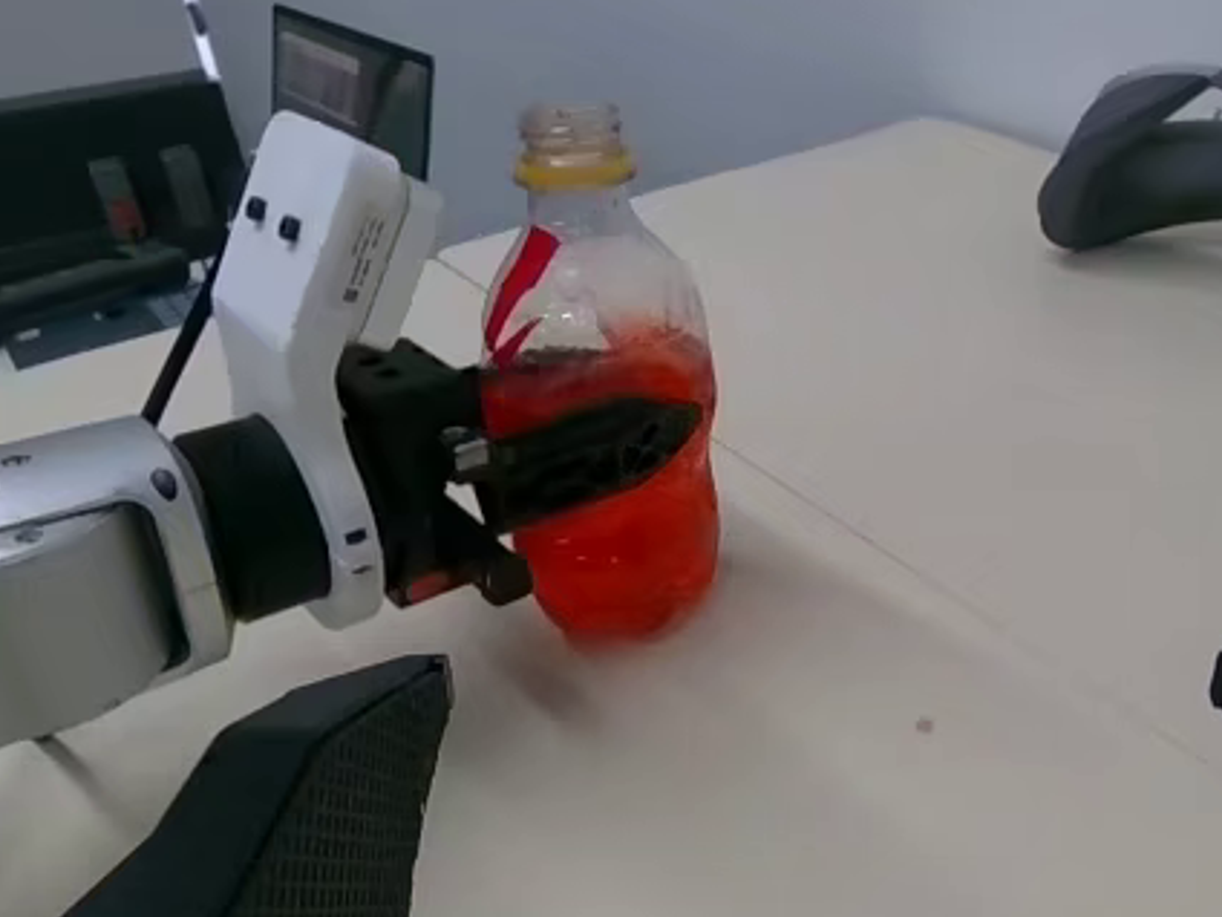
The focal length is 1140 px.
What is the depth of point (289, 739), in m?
0.08
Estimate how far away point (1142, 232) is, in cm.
59.8
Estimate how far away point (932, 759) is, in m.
0.32
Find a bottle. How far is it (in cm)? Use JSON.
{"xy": [592, 307], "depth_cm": 30.1}
